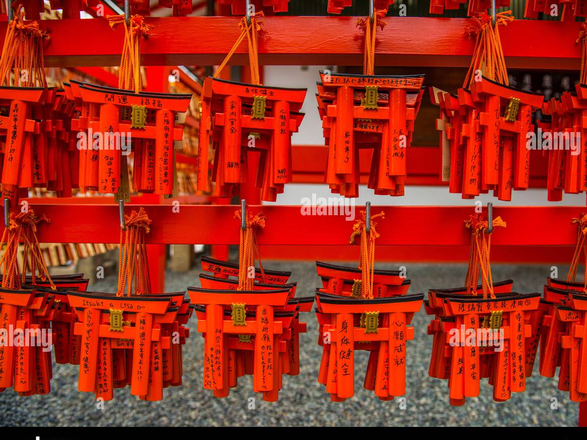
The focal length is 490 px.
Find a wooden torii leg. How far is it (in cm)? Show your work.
Location: (203, 144)
Endpoints: (202, 190), (208, 80)
Span in pixels = √((208 - 202)² + (190 - 80)²) = 110 px
Actual span ≈ 13.0 cm
Distance from the camera = focal length × actual span / span in pixels = 490 × 13.0 / 110 = 57.9 cm
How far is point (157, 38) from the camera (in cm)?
64.8
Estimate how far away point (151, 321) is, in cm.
57.7
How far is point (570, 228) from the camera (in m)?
0.655
